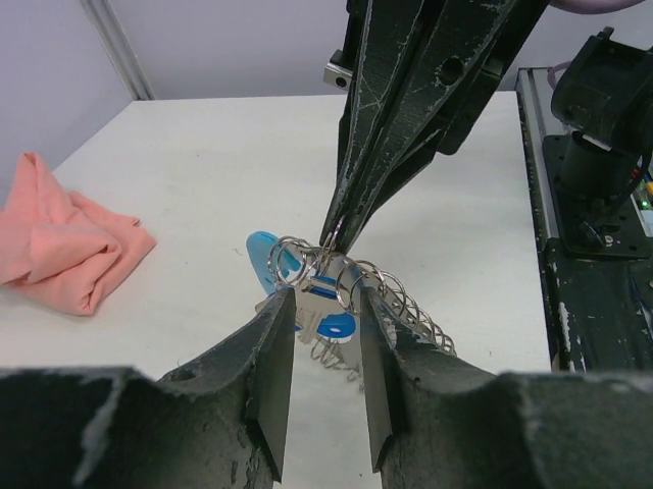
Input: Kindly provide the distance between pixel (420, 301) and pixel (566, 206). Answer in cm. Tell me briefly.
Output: Estimated: 18.6 cm.
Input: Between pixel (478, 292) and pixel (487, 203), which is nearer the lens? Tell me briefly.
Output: I'd say pixel (478, 292).
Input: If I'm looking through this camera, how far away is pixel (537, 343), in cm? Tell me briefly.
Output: Maybe 31.7 cm.
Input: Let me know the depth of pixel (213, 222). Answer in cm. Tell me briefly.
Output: About 48.0 cm.
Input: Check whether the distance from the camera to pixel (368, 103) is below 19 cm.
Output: Yes
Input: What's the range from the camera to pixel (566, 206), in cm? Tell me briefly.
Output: Its depth is about 40.1 cm.
